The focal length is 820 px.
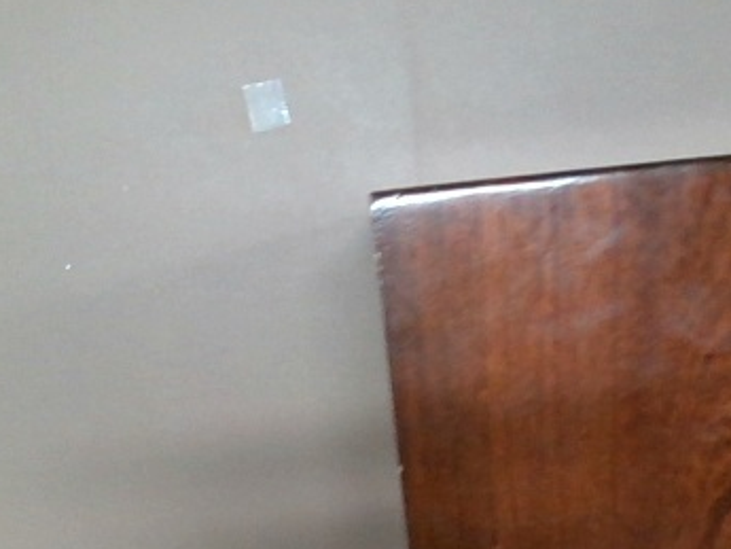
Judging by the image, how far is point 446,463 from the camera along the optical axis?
33.2 cm

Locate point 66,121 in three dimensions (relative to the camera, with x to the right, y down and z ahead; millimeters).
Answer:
(-192, -97, 541)

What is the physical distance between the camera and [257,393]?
0.544m

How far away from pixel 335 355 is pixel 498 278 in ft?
0.760

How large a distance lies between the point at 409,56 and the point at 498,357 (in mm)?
270

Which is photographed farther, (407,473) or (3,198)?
(3,198)

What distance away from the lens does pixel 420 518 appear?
1.096ft

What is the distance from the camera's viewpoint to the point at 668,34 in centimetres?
53.6

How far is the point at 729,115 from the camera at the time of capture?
53.7 cm

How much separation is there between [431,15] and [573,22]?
0.297ft

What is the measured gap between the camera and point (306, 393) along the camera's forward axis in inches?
21.41

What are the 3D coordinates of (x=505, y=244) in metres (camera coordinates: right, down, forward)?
(0.056, -0.011, 0.329)

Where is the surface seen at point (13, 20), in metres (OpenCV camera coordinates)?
(-0.224, -0.161, 0.540)

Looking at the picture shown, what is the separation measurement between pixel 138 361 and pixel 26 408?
0.273 feet

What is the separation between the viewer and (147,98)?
0.540 meters

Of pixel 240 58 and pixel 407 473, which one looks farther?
pixel 240 58

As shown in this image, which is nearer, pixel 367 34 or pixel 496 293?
pixel 496 293

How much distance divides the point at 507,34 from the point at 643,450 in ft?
0.999

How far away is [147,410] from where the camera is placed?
21.46 inches

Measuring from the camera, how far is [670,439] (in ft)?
1.089

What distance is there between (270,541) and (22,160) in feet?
0.984
